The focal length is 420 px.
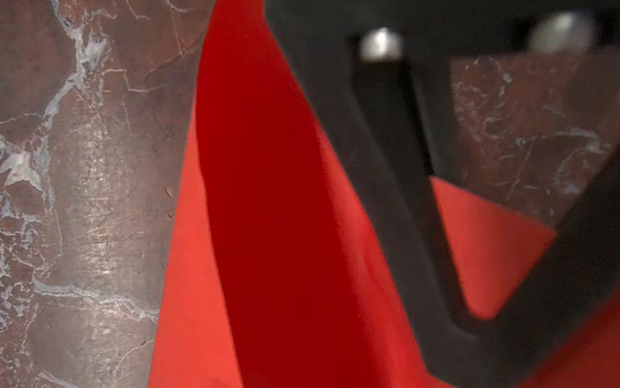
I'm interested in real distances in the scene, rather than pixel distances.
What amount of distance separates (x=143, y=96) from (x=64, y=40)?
0.169 ft

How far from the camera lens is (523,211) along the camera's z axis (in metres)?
0.20

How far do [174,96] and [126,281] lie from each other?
86 mm

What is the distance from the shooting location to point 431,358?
8.8 centimetres

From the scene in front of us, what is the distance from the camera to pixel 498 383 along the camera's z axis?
82mm

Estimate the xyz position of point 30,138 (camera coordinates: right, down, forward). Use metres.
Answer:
(-0.140, -0.026, 0.198)

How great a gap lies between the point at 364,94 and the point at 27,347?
0.19 metres

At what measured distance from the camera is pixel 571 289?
6.8 centimetres

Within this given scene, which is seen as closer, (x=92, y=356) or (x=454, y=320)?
(x=454, y=320)

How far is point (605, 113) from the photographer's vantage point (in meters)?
0.21

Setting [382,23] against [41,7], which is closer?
[382,23]

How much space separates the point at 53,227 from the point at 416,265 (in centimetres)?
18.0

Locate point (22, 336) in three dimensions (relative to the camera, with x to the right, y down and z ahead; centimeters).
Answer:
(-13.7, 6.3, 17.7)

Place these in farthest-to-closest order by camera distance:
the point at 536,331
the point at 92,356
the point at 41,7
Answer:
the point at 41,7 → the point at 92,356 → the point at 536,331

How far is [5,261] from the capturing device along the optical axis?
0.18 metres

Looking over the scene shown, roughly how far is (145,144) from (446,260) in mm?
161

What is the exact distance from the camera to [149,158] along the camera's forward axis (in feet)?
0.65

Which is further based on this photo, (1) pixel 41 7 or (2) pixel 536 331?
(1) pixel 41 7

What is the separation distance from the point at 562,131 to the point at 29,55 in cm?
25.3

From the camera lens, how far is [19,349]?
0.18 meters

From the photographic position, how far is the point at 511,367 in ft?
0.26

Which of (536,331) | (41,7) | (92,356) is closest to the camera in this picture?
(536,331)

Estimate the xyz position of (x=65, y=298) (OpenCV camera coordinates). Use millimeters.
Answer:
(-116, 46, 182)
